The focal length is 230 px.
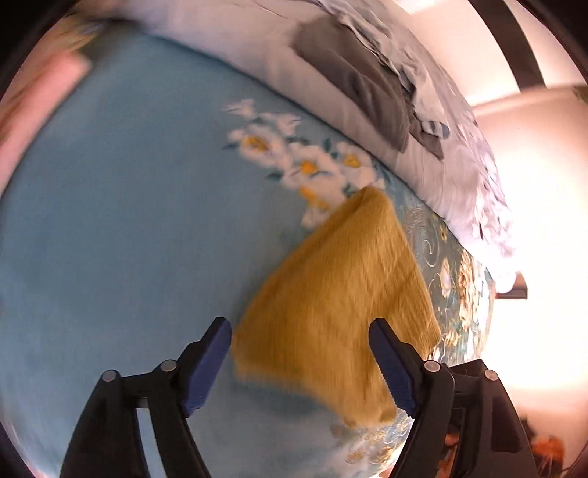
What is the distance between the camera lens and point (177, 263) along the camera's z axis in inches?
6.29

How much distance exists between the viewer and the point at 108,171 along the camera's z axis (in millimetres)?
126

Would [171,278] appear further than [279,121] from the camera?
No

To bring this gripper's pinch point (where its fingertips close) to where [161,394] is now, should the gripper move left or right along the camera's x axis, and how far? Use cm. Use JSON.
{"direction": "left", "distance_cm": 4.4}

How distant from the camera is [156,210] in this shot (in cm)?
15.1

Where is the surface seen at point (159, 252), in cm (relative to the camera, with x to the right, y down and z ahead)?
(-10.3, 0.1, 15.3)

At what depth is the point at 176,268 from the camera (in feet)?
0.522

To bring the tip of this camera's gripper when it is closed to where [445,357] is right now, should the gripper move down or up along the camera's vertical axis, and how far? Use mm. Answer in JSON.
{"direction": "down", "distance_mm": 193}

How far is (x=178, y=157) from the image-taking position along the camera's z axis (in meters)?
0.159

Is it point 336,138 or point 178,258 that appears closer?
point 178,258

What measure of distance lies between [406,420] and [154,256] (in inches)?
16.03

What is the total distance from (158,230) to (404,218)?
0.316m

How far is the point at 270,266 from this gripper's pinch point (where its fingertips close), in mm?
76

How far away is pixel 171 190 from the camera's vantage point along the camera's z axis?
0.515 ft

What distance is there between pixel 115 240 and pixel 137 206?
0.032 meters

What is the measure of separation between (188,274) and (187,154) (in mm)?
100

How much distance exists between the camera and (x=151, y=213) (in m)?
0.149

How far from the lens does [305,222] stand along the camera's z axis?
22.4 cm

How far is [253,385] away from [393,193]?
1.008 feet

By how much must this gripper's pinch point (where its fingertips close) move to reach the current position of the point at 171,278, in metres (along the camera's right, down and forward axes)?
(-0.095, -0.014, 0.026)

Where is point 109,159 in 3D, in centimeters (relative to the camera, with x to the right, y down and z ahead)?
(-14.9, -7.5, 12.6)

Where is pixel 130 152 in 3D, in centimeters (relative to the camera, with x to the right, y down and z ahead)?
(-13.3, -8.1, 13.6)

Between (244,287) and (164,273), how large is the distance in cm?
6.9

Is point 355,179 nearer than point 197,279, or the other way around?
point 197,279

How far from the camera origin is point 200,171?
17.0 cm
